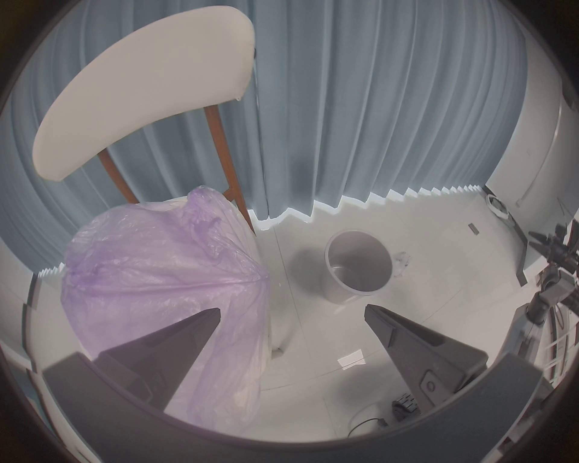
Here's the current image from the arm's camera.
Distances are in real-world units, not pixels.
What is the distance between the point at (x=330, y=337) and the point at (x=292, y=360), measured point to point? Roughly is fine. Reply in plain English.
They're about 164 millimetres apart.
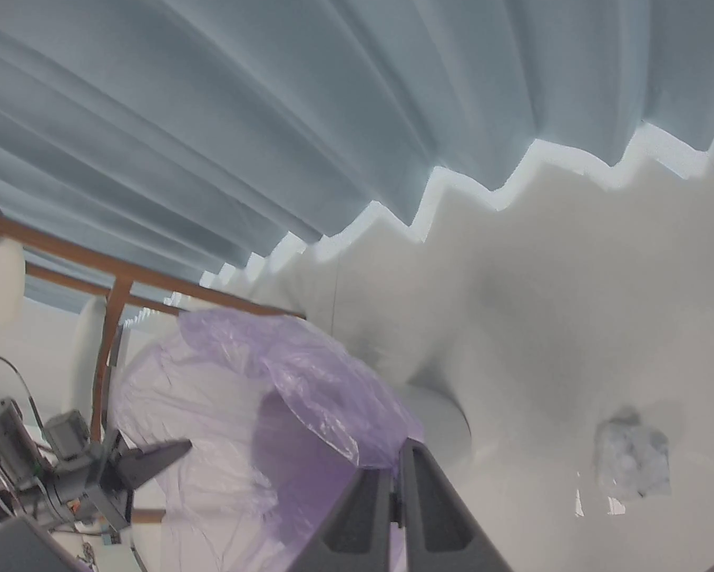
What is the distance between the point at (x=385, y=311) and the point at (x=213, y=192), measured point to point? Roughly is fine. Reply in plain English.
They're about 475 millimetres apart.
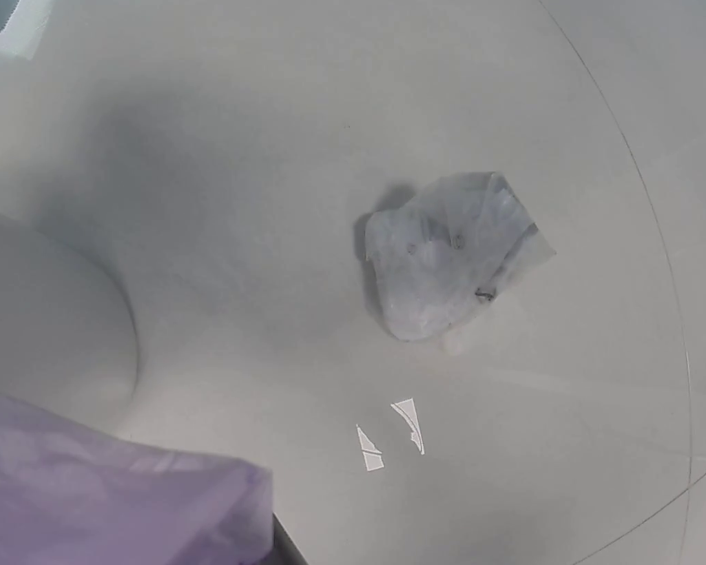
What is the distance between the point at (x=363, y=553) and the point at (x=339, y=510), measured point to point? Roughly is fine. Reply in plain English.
They're about 44 millimetres apart.
